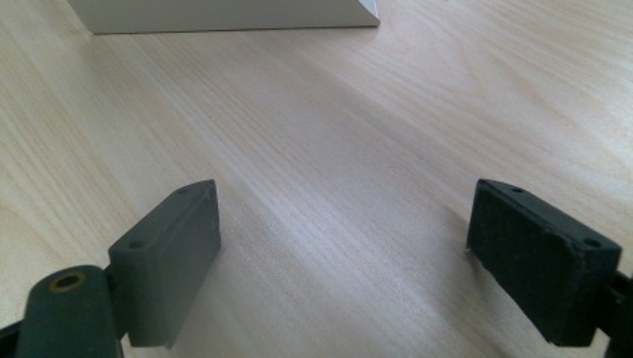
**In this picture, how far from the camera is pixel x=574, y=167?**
Approx. 11.7 cm

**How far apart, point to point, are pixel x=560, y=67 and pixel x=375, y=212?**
Approx. 11.1 cm

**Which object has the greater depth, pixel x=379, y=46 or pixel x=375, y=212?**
Pixel x=379, y=46

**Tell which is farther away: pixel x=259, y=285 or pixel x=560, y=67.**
Pixel x=560, y=67

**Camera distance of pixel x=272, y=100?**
Approx. 13.3 cm

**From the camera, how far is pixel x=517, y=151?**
Approx. 12.0 cm

